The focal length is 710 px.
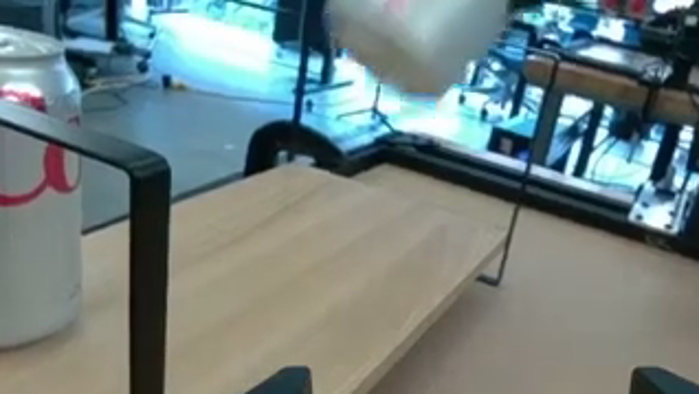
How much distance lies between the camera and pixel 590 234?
28.29 inches

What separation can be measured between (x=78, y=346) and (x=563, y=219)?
552 millimetres

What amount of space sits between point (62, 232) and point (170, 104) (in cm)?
324.5

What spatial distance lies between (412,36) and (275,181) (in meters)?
0.339

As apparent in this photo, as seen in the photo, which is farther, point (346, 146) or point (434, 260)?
point (346, 146)

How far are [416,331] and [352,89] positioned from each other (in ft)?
11.383

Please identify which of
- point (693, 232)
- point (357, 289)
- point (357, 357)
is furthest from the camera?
point (693, 232)

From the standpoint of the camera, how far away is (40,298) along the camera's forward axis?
30.2 cm

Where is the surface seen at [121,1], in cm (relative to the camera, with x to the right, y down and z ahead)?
(-112.5, -96.3, 377.3)

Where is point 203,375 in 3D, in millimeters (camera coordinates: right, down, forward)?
(-65, 80, 318)

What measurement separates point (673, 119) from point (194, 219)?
5.290 ft

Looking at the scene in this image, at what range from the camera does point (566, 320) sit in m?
0.523

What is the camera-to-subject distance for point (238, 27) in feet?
13.530

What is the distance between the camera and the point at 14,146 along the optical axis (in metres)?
0.271

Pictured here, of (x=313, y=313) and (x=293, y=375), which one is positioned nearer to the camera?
(x=293, y=375)

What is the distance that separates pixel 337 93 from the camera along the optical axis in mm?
3775

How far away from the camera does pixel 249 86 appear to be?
12.149 ft

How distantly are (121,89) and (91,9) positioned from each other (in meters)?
0.563

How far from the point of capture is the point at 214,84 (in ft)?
12.077

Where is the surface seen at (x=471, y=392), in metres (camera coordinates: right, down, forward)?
(0.074, 0.118, 0.417)

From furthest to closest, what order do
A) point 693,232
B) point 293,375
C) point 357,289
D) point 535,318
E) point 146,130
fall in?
point 146,130
point 693,232
point 535,318
point 357,289
point 293,375

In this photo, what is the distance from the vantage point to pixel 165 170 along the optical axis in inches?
6.26

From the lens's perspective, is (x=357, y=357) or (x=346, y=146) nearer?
(x=357, y=357)
